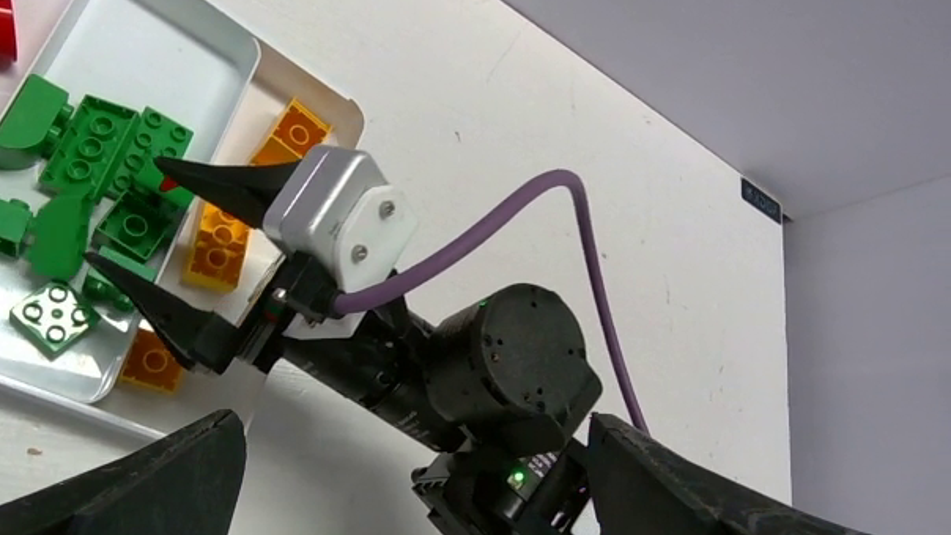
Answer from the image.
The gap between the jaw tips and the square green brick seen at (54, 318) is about 277 mm.
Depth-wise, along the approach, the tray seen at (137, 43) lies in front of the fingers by 326 mm.
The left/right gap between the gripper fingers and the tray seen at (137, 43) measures 191 mm left.
